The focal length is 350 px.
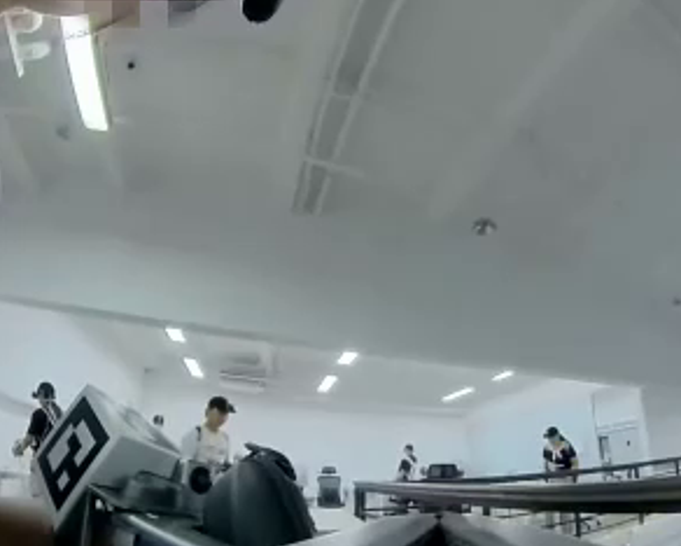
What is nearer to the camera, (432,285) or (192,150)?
(192,150)

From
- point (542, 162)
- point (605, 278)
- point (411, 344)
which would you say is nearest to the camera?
point (542, 162)

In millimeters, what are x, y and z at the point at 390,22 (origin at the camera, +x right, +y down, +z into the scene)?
(223, -1559, 2013)

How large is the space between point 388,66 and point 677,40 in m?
2.12

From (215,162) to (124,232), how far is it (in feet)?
3.48

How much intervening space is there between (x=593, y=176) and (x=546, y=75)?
121.3cm

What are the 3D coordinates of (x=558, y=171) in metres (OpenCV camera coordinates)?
(1.964, -1.036, 2.868)

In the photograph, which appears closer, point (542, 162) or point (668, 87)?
point (668, 87)

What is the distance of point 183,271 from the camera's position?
10.763 ft

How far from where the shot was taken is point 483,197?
3331mm

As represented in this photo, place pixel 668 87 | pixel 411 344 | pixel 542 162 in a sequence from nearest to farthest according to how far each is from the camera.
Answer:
pixel 668 87 → pixel 542 162 → pixel 411 344

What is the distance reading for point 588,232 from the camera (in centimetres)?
334.7

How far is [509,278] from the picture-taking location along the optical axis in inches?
148.55

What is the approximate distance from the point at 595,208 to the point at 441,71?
2.17 m

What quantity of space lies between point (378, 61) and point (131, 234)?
8.506 ft

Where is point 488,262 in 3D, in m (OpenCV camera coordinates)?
(1.669, -0.158, 3.797)

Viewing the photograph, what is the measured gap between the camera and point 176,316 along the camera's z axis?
3.14 meters

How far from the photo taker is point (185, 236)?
3379 millimetres

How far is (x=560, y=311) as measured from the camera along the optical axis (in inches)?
147.66

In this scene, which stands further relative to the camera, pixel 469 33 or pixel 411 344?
pixel 411 344

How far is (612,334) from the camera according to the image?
3.77m

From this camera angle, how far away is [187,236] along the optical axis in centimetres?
338.4

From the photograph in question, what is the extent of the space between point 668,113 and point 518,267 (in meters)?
2.31
